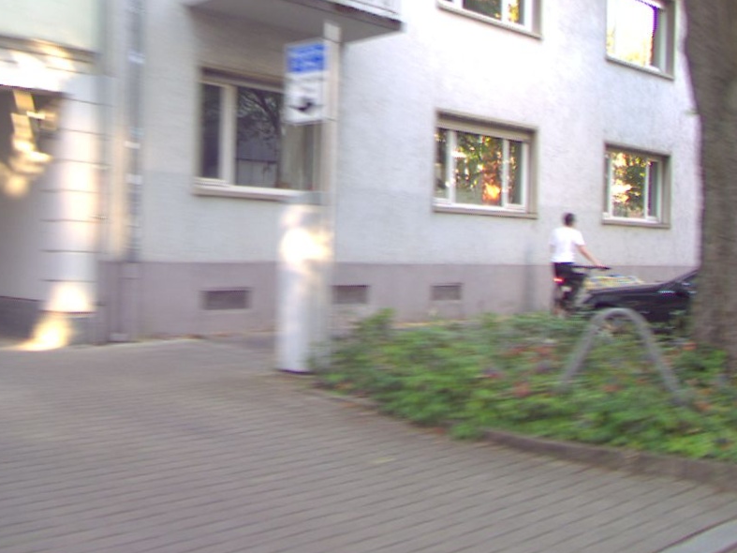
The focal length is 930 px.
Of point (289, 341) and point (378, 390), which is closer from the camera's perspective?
point (378, 390)

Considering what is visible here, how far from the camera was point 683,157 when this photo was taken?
21902 millimetres

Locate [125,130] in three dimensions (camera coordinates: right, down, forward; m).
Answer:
(-2.73, -1.59, 10.22)

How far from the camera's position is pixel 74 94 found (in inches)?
380

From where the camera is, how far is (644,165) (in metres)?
24.1

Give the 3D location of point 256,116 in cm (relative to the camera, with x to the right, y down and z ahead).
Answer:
(-188, -257, 1548)

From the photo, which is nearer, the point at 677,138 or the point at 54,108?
the point at 54,108

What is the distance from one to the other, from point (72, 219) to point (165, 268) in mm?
1384

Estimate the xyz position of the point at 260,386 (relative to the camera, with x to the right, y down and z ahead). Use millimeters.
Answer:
(-929, 914, 8001)

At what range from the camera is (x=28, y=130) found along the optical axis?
33.3ft

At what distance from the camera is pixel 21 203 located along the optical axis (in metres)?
10.4

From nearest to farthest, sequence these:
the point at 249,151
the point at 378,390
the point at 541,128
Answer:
1. the point at 378,390
2. the point at 249,151
3. the point at 541,128

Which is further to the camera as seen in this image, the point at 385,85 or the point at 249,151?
the point at 249,151

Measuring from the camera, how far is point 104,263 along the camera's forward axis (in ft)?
32.4

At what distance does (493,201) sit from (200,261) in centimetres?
681

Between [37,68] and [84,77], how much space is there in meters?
0.60

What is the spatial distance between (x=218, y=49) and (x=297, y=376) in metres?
4.65

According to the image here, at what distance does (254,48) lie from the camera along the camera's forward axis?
11803mm

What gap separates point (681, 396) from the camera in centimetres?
711

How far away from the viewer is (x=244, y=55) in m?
11.6

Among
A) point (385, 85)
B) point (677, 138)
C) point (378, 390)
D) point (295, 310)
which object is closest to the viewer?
point (378, 390)

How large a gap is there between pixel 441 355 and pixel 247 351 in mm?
2921

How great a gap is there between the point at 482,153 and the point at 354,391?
39.8ft
